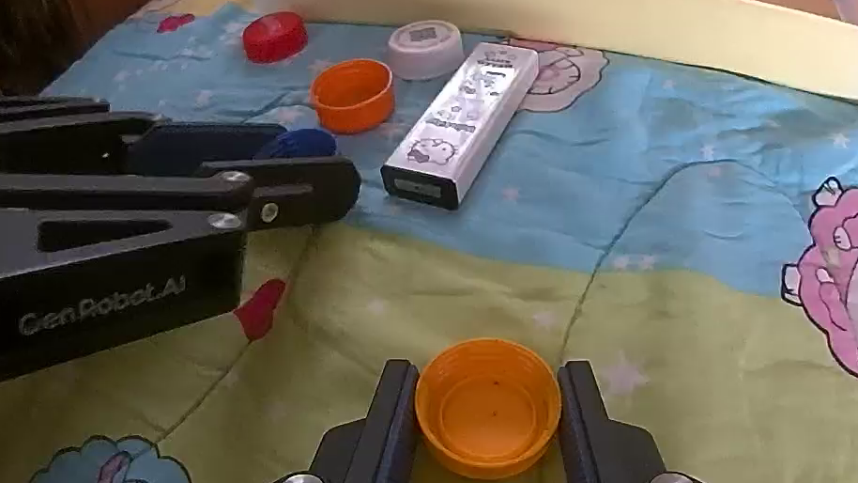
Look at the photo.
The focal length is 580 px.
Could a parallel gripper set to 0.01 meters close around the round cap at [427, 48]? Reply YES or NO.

NO

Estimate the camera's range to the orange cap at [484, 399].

0.117 meters

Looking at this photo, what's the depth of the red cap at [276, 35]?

0.235 meters

